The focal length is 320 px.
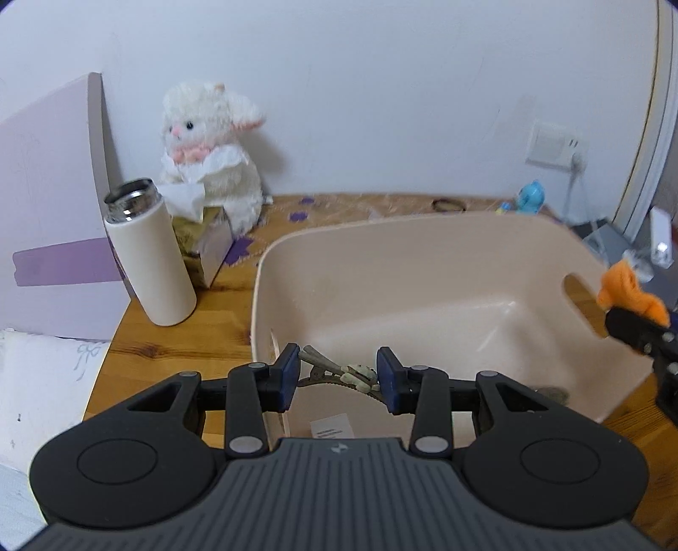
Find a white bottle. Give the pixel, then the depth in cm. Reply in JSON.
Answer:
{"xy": [151, 259], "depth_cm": 26.2}

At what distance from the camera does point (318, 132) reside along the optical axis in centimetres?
48.2

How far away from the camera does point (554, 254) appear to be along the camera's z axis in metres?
0.278

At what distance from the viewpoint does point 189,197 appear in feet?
1.105

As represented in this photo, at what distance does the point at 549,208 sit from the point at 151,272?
2.357 ft

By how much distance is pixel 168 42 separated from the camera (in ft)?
1.113

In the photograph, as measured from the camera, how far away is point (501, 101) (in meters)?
0.450

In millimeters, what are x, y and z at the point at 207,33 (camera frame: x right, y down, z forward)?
(-202, -368, 345)

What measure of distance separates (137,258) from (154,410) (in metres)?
0.231

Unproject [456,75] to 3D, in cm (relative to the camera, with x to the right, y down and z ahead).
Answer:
(19.3, -33.1, 42.2)

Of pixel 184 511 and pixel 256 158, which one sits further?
pixel 256 158

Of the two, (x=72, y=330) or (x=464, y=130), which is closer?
(x=464, y=130)

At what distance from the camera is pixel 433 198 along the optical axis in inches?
22.07

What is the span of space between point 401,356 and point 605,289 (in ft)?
0.644

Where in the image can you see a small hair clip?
[339,371]

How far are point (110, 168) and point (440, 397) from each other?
2.124ft

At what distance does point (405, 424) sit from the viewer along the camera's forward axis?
0.239m

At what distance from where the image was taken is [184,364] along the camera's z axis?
11.06 inches
